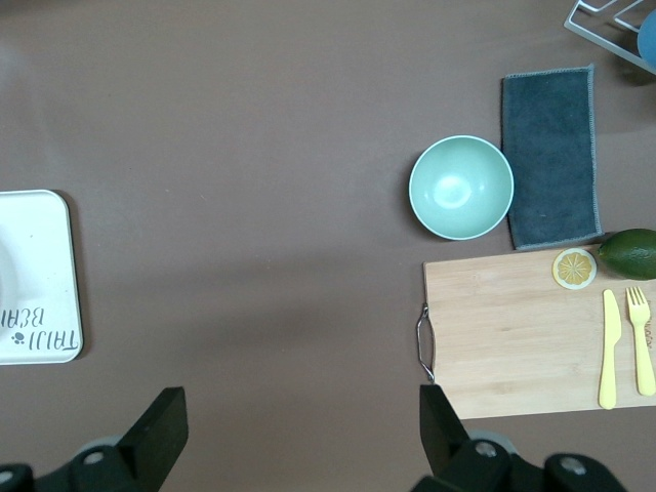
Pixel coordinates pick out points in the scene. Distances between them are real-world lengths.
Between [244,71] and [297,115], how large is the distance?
0.10 meters

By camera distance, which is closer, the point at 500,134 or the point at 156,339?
the point at 500,134

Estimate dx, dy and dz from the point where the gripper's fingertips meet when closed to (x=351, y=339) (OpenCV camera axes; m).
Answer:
(0.041, 0.076, 0.422)

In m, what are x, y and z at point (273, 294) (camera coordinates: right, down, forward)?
(-0.084, 0.069, 0.586)

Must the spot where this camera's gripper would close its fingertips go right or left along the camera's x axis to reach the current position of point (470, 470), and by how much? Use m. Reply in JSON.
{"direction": "right", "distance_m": 0.045}

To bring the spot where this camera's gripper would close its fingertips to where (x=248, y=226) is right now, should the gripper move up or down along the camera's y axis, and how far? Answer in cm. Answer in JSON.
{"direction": "up", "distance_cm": 9.1}

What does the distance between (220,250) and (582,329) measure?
0.53 m

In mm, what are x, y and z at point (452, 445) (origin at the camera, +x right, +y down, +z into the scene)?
(35, 56, 112)

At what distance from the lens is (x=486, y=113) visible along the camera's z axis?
0.55m

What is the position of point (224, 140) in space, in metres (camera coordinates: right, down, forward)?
(-0.151, -0.153, 0.568)

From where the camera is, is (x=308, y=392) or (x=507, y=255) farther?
(x=308, y=392)

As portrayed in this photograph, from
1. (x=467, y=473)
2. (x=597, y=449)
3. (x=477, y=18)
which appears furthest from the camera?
(x=597, y=449)

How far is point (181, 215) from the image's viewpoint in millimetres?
582

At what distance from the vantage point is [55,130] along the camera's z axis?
1.905 feet

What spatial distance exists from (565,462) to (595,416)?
1.989 feet

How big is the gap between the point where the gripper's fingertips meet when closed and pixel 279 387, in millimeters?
466

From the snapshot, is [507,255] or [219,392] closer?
[507,255]

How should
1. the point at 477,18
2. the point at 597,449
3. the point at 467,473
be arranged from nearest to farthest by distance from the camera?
the point at 467,473, the point at 477,18, the point at 597,449

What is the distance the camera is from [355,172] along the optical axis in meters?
0.56

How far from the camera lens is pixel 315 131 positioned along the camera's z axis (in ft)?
1.84

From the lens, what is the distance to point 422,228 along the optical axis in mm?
564

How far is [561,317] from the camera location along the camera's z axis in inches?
21.88

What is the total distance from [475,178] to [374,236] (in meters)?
0.16

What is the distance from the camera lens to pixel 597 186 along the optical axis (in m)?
0.55

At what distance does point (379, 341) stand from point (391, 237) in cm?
15.5

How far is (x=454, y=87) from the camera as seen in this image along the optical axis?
1.785 ft

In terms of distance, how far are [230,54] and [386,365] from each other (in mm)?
501
